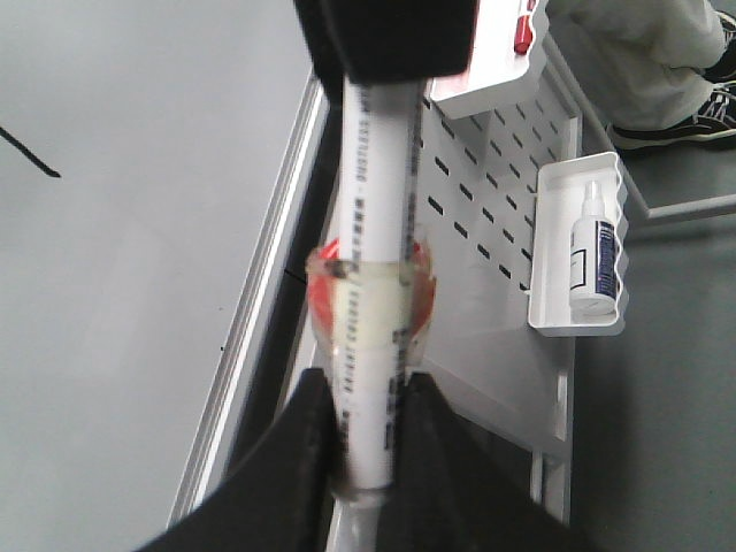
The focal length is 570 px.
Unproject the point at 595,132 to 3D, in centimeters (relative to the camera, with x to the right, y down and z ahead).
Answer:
(32.4, -17.2, 81.8)

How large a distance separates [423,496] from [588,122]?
817 mm

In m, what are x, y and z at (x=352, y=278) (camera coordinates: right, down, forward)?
(-0.003, 0.005, 0.108)

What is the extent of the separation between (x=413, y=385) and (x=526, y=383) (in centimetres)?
48.7

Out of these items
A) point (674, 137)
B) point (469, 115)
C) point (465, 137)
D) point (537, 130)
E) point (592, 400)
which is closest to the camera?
point (469, 115)

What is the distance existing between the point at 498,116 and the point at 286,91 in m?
0.319

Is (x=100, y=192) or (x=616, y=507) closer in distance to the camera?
(x=100, y=192)

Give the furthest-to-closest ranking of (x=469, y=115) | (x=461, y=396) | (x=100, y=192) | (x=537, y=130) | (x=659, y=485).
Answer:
1. (x=659, y=485)
2. (x=537, y=130)
3. (x=469, y=115)
4. (x=461, y=396)
5. (x=100, y=192)

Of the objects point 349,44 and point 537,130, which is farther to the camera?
point 537,130

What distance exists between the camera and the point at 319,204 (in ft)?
1.168

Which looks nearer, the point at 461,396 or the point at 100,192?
the point at 100,192

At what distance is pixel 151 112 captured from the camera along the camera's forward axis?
270mm

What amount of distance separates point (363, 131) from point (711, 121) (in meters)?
1.212

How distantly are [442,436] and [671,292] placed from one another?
1067 mm

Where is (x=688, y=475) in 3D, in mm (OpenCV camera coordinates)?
(489, 341, 876)

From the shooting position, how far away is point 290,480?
0.075m

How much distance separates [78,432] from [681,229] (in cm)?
109.1

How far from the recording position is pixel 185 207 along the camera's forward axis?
0.277 meters

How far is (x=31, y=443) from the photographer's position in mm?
213

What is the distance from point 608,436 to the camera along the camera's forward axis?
3.167ft

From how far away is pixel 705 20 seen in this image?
907mm

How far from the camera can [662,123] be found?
3.669ft

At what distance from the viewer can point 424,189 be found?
0.463 meters
